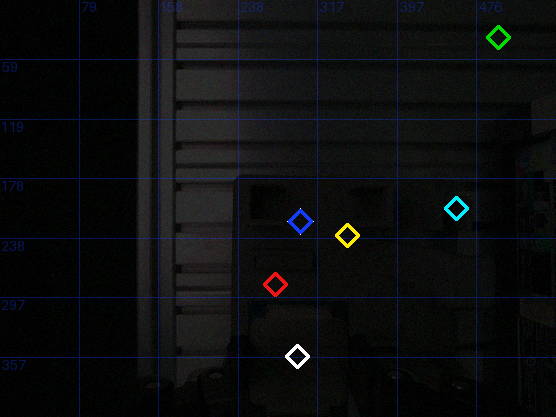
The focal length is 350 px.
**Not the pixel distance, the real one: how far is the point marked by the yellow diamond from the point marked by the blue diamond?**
Roughly 0.048 m

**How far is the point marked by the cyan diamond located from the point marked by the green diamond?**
Roughly 0.185 m

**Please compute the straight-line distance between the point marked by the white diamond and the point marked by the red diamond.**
Roughly 0.180 m

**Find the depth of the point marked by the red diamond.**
Roughly 0.326 m

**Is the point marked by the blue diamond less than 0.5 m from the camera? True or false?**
True

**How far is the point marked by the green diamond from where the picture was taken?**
Roughly 0.341 m

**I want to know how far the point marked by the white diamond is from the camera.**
Roughly 0.147 m

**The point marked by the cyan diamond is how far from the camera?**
Roughly 0.306 m

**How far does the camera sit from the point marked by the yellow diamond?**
Roughly 0.329 m

